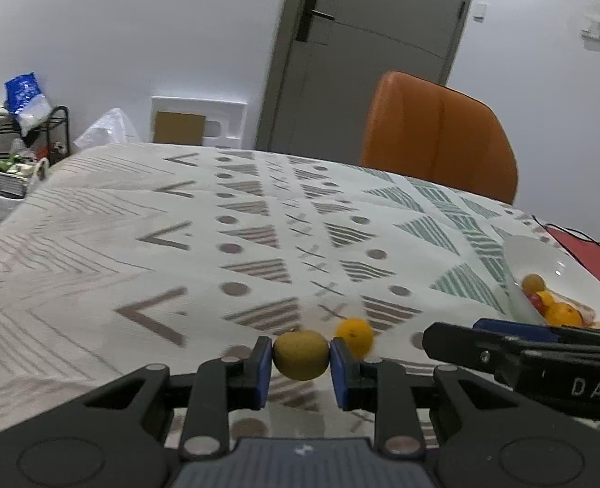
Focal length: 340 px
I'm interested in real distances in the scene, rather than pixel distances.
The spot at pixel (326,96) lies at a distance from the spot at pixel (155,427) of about 1.66 meters.
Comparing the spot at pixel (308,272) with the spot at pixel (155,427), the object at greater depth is the spot at pixel (308,272).
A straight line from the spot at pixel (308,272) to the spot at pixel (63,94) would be 1.76 meters long.
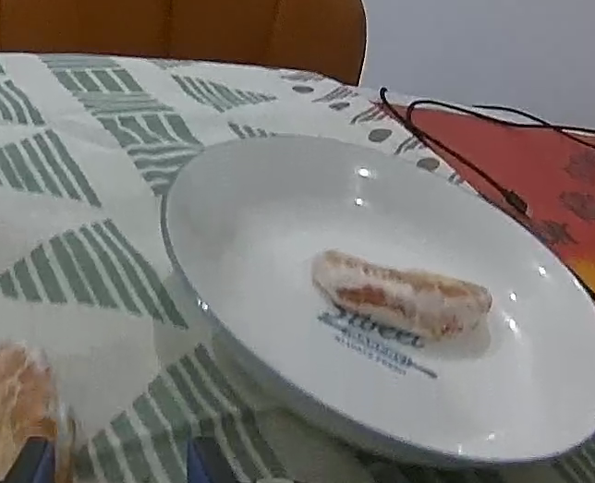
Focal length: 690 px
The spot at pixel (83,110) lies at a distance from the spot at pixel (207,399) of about 0.22 meters.
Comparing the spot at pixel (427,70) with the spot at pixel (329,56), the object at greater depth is the spot at pixel (427,70).
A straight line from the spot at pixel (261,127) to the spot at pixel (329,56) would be 0.43 meters long.
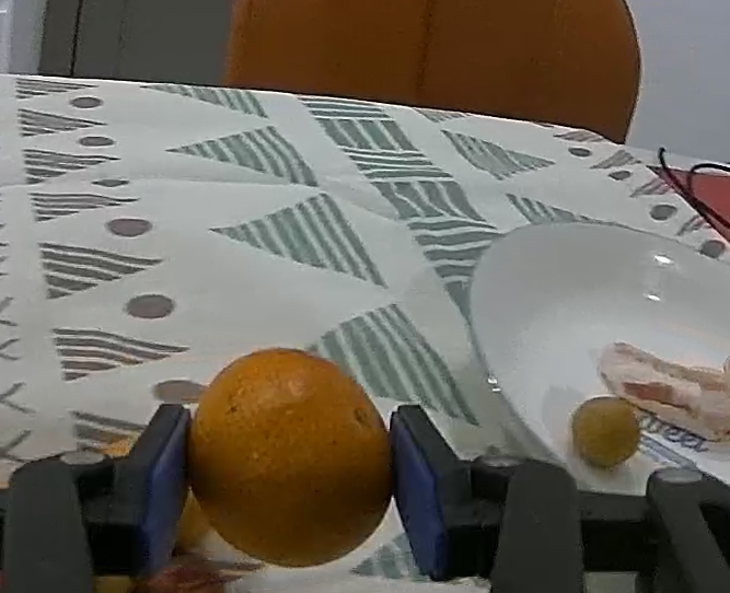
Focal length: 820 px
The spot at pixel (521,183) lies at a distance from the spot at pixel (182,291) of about 0.24 meters.
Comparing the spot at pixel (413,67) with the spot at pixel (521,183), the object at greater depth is the spot at pixel (413,67).
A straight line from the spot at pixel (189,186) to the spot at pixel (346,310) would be 0.11 meters long.
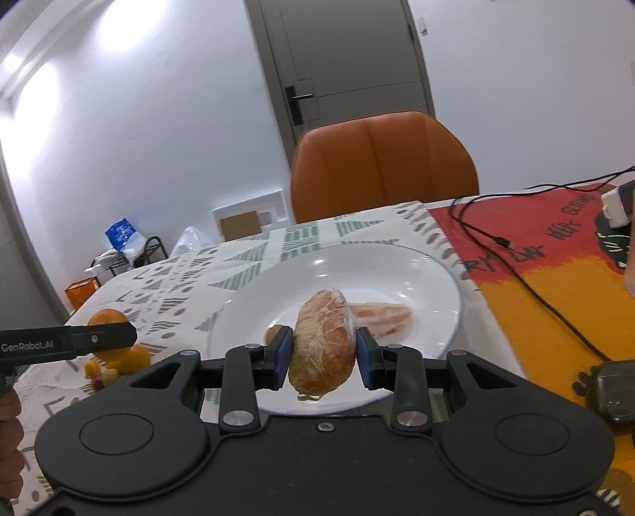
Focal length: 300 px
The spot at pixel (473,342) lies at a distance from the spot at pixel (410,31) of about 1.75 meters.
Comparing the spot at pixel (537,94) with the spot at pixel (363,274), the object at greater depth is the spot at pixel (537,94).
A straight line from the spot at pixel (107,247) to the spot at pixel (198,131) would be 1.17 meters long.
